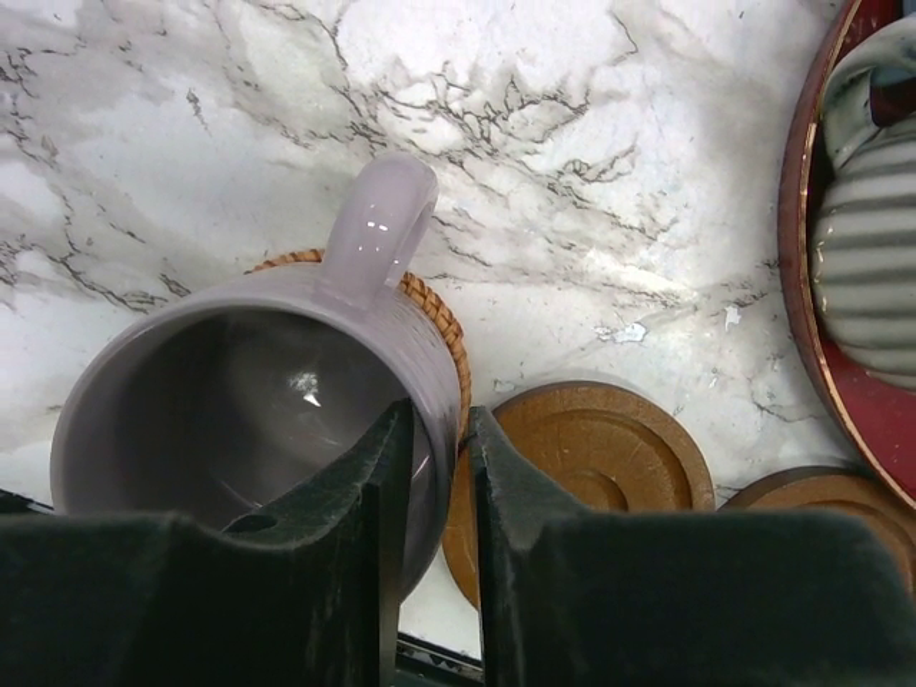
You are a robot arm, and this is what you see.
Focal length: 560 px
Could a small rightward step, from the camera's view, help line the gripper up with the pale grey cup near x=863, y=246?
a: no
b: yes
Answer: b
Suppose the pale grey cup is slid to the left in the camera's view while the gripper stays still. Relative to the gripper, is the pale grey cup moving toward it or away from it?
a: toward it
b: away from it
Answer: a
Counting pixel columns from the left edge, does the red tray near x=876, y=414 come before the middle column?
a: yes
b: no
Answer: b
